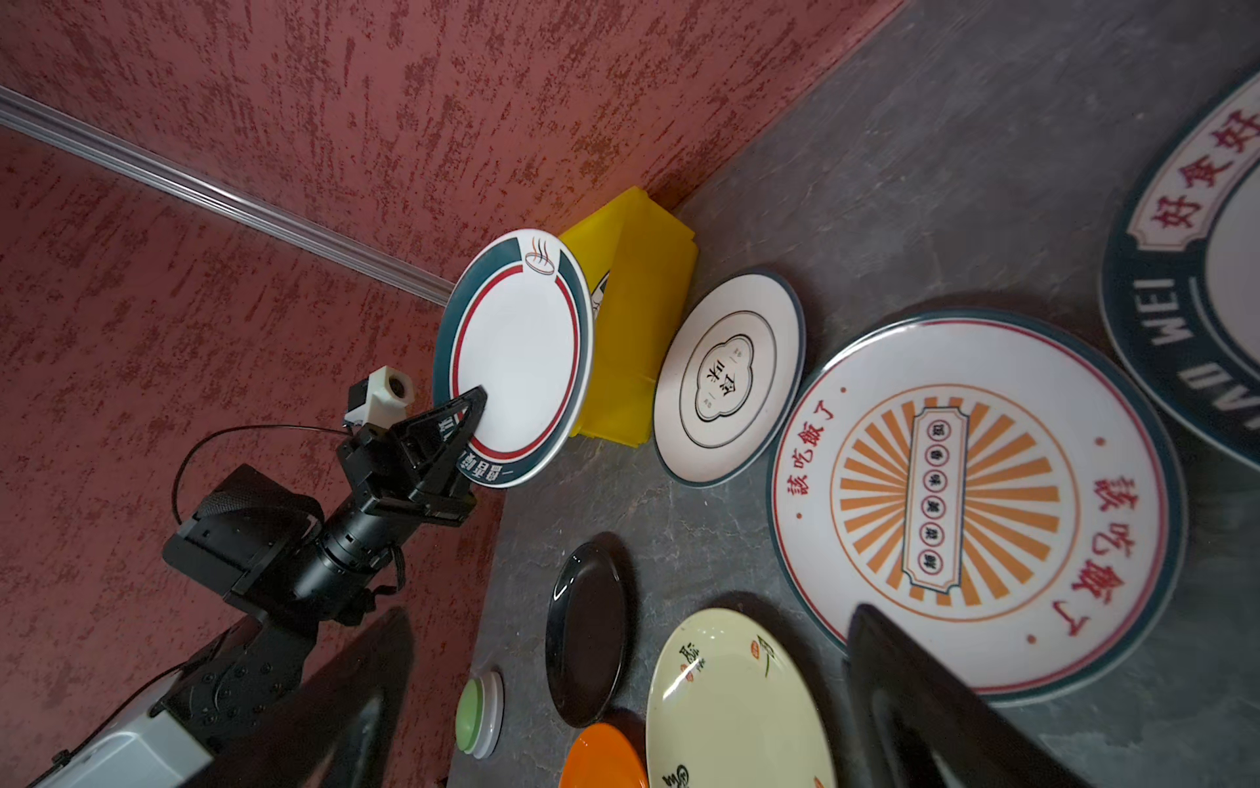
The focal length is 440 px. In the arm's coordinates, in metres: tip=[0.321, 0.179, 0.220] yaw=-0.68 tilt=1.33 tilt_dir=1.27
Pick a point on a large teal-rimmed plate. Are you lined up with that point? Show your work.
Large teal-rimmed plate: at (978, 490)
Going straight down, the gripper lands at: (1007, 682)
Offset right in the picture ≈ 0.019 m (as if seen from straight overhead; perspective puts the point's pixel left of the landing spot)
Offset up in the picture ≈ 0.073 m
Picture right, in the arm's axes = (cos(yaw), sin(yaw)) = (cos(-0.68), sin(-0.68)) = (0.778, -0.629)
Picture up, in the arm's axes = (-sin(yaw), cos(yaw)) = (0.629, 0.778)
Move = offset right × picture right + offset up × picture up = 0.019 × (0.778, -0.629) + 0.073 × (0.629, 0.778) = (0.061, 0.045) m
Goal = tip + move = (0.321, 0.179) + (0.061, 0.045) = (0.382, 0.224) m
Length of the move = √(0.061² + 0.045²) = 0.076 m
Lined up (within 0.02 m)? 0.076 ≥ 0.02, so no
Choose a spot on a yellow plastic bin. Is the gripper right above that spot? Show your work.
Yellow plastic bin: at (632, 247)
Going straight down, the gripper lands at: (1007, 682)
Offset right in the picture ≈ -0.129 m
Offset up in the picture ≈ 0.349 m
Picture right, in the arm's axes = (cos(yaw), sin(yaw)) = (cos(-0.68), sin(-0.68)) = (0.778, -0.629)
Picture up, in the arm's axes = (-sin(yaw), cos(yaw)) = (0.629, 0.778)
Move = offset right × picture right + offset up × picture up = -0.129 × (0.778, -0.629) + 0.349 × (0.629, 0.778) = (0.119, 0.353) m
Goal = tip + move = (0.321, 0.179) + (0.119, 0.353) = (0.440, 0.532) m
Length of the move = √(0.119² + 0.353²) = 0.373 m
Lined up (within 0.02 m)? 0.373 ≥ 0.02, so no
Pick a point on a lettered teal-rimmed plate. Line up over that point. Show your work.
Lettered teal-rimmed plate: at (514, 335)
Going straight down, the gripper lands at: (1007, 682)
Offset right in the picture ≈ -0.163 m
Offset up in the picture ≈ 0.217 m
Picture right, in the arm's axes = (cos(yaw), sin(yaw)) = (cos(-0.68), sin(-0.68)) = (0.778, -0.629)
Picture up, in the arm's axes = (-sin(yaw), cos(yaw)) = (0.629, 0.778)
Move = offset right × picture right + offset up × picture up = -0.163 × (0.778, -0.629) + 0.217 × (0.629, 0.778) = (0.010, 0.271) m
Goal = tip + move = (0.321, 0.179) + (0.010, 0.271) = (0.331, 0.450) m
Length of the move = √(0.010² + 0.271²) = 0.271 m
Lined up to begin with (within 0.02 m)? 0.271 ≥ 0.02, so no
